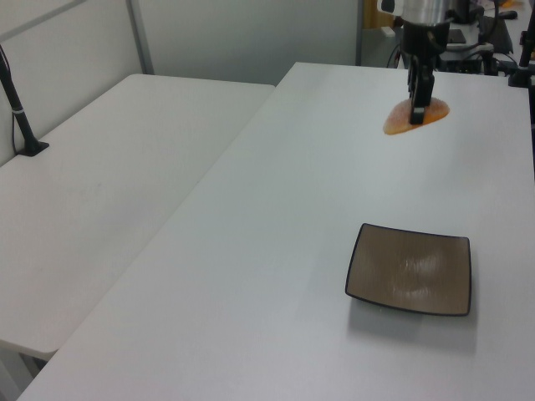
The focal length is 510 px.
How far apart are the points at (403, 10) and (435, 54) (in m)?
0.09
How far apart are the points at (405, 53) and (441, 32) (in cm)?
6.5
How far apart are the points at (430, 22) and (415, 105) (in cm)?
13.9
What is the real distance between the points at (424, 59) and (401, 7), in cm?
9.2
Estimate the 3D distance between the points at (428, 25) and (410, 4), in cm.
4.6
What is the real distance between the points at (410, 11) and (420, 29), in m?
0.04
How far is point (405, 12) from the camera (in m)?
0.83
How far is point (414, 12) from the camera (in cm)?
81.3
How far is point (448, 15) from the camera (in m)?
0.81
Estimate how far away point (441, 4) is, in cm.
79.5
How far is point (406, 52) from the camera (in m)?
0.86
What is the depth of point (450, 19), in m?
0.82
